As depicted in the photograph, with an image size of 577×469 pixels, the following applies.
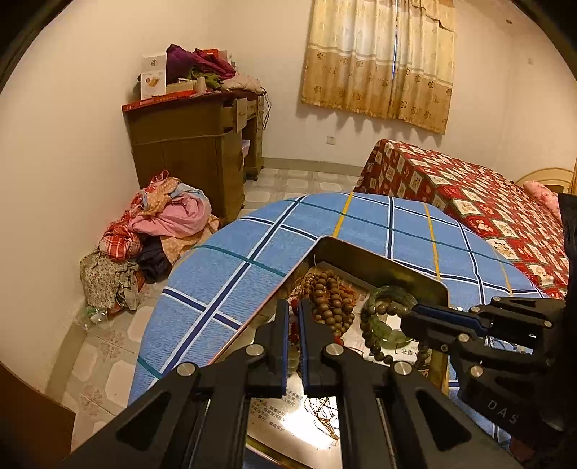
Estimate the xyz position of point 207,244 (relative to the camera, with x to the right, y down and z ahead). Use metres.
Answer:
(-0.104, -0.006, 0.265)

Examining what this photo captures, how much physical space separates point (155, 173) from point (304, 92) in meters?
1.424

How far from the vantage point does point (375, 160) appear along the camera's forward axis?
4.049 feet

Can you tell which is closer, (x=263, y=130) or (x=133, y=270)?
(x=133, y=270)

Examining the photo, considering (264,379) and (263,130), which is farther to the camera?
(263,130)

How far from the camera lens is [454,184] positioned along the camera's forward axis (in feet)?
1.995

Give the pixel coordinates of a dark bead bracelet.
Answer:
(382,314)

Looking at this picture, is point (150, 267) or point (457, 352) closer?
point (457, 352)

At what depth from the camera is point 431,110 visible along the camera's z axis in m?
1.521

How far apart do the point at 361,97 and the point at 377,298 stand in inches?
80.13

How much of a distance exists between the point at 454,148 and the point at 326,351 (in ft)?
8.805

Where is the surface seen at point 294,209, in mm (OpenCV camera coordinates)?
(6, -61, 340)

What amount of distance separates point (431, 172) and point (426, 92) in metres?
1.580

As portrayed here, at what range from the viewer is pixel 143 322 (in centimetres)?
76.4

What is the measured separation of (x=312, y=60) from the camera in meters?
1.397

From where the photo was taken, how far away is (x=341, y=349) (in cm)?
7.7

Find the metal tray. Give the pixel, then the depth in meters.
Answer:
(379, 260), 0.212 meters

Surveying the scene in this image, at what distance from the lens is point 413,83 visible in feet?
4.539

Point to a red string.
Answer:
(294,330)

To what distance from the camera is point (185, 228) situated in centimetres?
94.4
